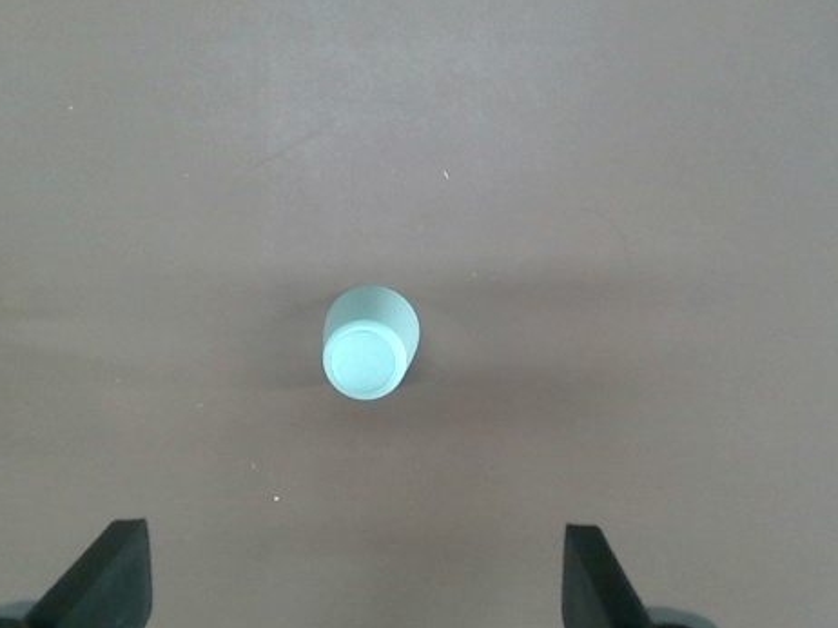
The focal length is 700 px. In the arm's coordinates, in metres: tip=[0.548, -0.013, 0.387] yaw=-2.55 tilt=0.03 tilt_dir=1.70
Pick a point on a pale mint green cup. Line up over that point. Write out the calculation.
Pale mint green cup: at (369, 343)
Spot straight below the gripper: (399, 290)
Error right in the picture ≈ -0.019 m
Error up in the picture ≈ -0.022 m
Picture right, in the arm's axes = (cos(yaw), sin(yaw)) = (cos(-2.55), sin(-2.55)) = (-0.830, -0.558)
Picture up, in the arm's axes = (-sin(yaw), cos(yaw)) = (0.558, -0.830)
Move = error right * picture right + error up * picture up = -0.019 * (-0.830, -0.558) + (-0.022) * (0.558, -0.830) = (0.003, 0.029) m
New position = tip + move = (0.548, -0.013) + (0.003, 0.029) = (0.551, 0.016) m
Distance to move = sqrt(0.003^2 + 0.029^2) = 0.029 m
Already lined up (within 0.02 m)? 0.029 >= 0.02, so no
